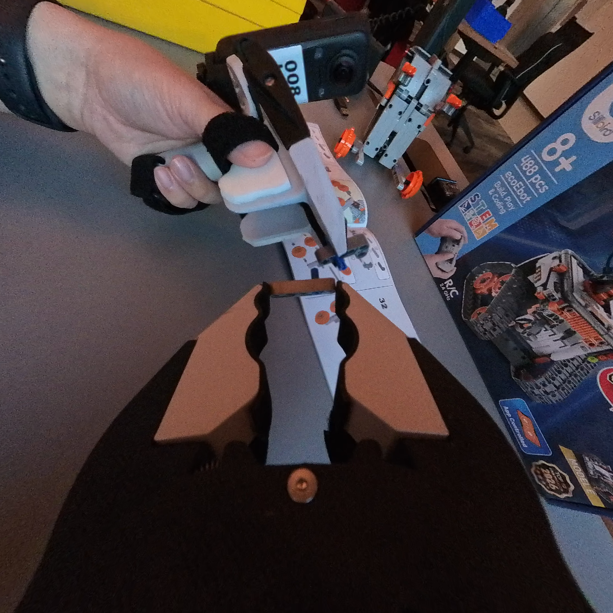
- the open instruction booklet seen at (x=372, y=308) camera distance (mm): 110
- the blue product box seen at (x=530, y=315) camera depth (mm): 246
- proximity winner the tabletop seen at (x=116, y=265) vs the small blue pin seen at (x=340, y=262): small blue pin
- shallower of point (x=137, y=100) and point (x=336, y=50): point (x=137, y=100)
- nearer item, point (x=359, y=396) vs point (x=229, y=234): point (x=359, y=396)
- excess range of point (x=533, y=180) relative to point (x=33, y=412) (mm): 98
